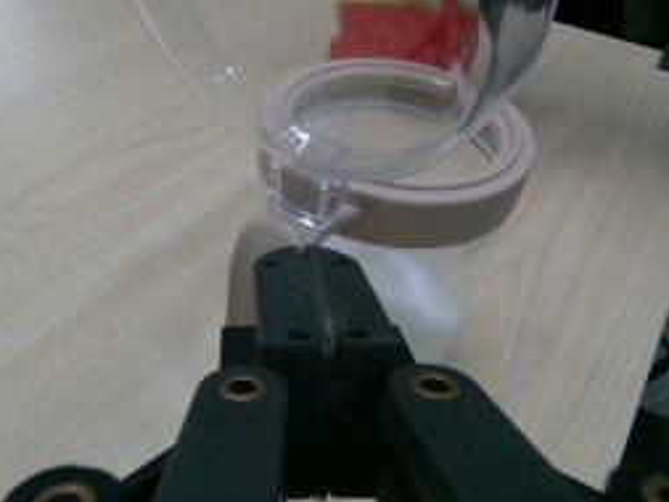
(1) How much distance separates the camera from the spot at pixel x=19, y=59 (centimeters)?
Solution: Approximately 35.5 centimeters
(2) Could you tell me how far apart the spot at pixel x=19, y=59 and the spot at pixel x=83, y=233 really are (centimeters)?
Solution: Approximately 18.9 centimeters
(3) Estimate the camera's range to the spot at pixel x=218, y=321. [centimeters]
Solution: Approximately 22.2 centimeters
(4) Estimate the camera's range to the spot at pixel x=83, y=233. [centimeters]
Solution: Approximately 24.5 centimeters
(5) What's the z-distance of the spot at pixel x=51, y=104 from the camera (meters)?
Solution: Approximately 0.319 meters
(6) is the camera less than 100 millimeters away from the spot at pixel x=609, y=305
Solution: No
